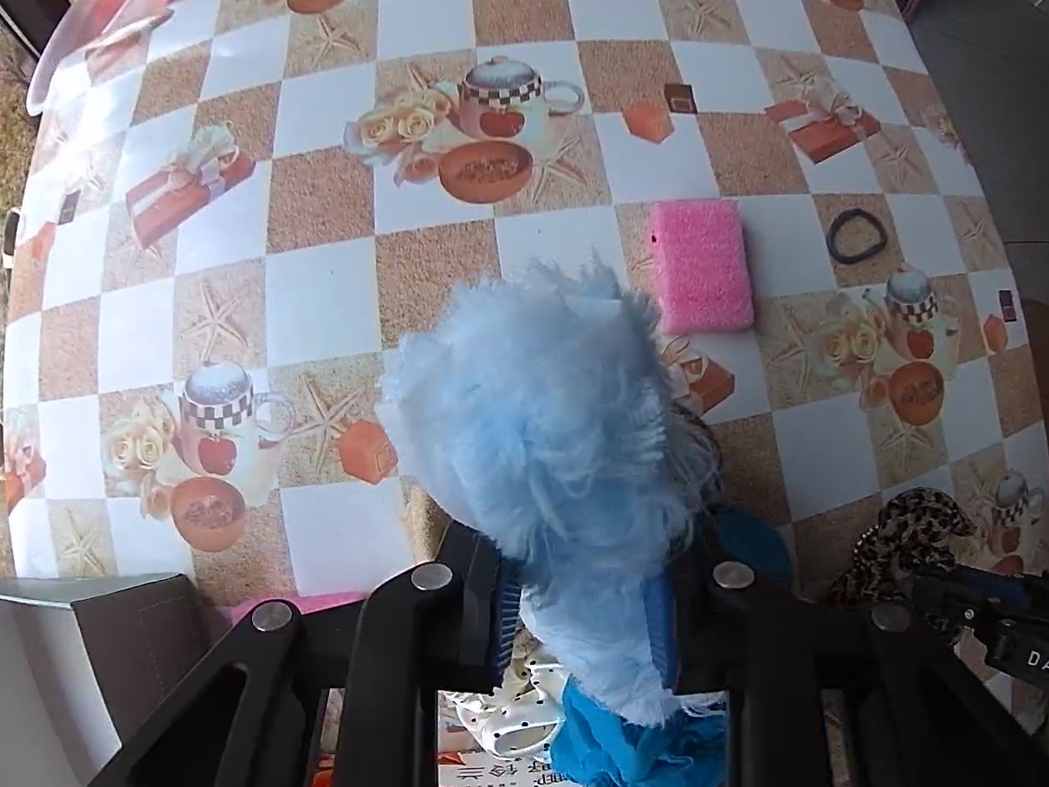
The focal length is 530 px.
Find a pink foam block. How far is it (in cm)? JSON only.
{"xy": [696, 237], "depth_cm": 26.8}
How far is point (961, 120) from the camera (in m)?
1.126
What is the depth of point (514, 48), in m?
0.305
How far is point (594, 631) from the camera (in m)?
0.097
